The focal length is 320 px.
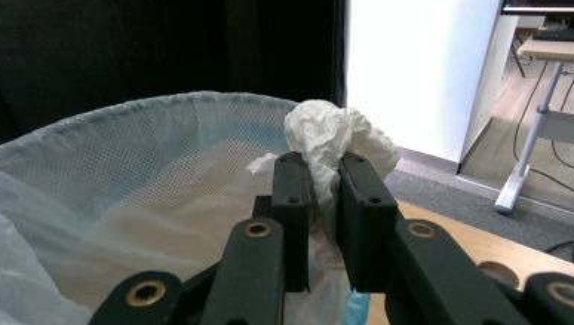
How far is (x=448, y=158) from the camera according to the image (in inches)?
67.81

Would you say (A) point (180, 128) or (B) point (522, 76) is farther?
(B) point (522, 76)

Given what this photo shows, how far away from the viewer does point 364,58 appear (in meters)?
1.713

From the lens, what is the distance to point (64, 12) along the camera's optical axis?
98.7cm

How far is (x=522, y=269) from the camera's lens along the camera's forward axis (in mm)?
440

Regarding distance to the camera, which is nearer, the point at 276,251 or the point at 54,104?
the point at 276,251

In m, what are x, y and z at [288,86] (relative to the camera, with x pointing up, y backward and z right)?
(0.386, -1.644, 0.008)

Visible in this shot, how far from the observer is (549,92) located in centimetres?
138.5

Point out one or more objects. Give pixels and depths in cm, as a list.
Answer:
- crumpled white tissue [332,141]: 10.4 cm

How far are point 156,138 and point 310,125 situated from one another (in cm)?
21.5

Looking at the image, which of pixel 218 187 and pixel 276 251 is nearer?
pixel 276 251

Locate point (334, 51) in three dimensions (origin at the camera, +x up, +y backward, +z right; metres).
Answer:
(0.507, -1.461, 0.217)

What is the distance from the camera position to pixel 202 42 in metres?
1.340

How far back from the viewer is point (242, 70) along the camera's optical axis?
4.928ft

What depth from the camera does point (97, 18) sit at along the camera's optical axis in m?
1.044

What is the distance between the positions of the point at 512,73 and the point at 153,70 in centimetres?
334.8

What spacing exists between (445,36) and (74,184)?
1.619m

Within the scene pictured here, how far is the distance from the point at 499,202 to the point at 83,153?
5.448 ft
